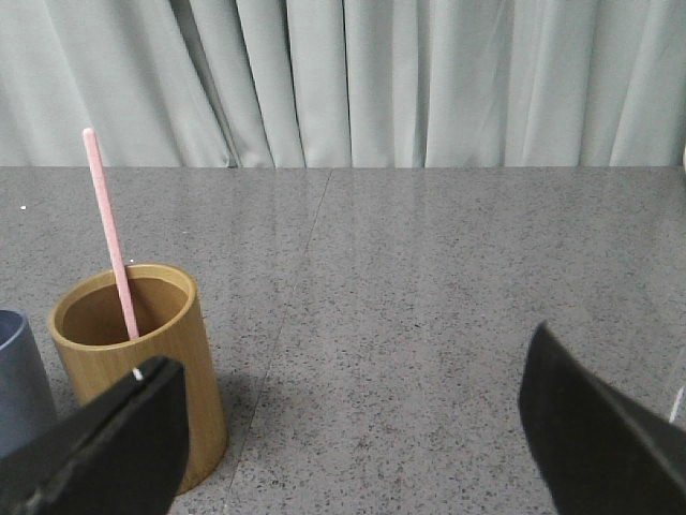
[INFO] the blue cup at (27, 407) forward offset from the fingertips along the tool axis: 0.167 m.
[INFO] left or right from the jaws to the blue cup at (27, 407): Left.
